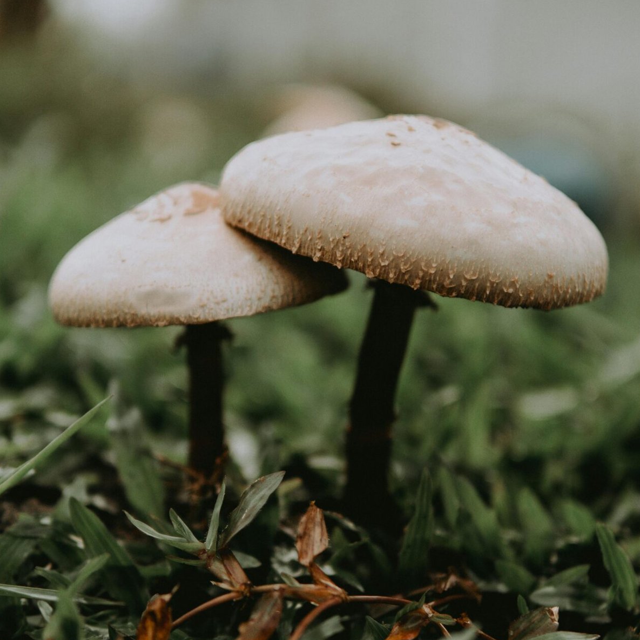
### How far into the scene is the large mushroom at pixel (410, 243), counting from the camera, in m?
The large mushroom at pixel (410, 243) sits about 0.297 m away.

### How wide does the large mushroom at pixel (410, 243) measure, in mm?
About 105 mm.

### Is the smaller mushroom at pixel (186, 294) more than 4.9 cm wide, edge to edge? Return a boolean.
true

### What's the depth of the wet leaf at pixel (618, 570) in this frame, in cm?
Close to 34.8 cm.

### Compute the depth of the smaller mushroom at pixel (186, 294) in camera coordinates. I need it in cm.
31.3 cm from the camera.

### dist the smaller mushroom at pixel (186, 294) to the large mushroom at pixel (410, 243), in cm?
About 6.3 cm, straight-line.

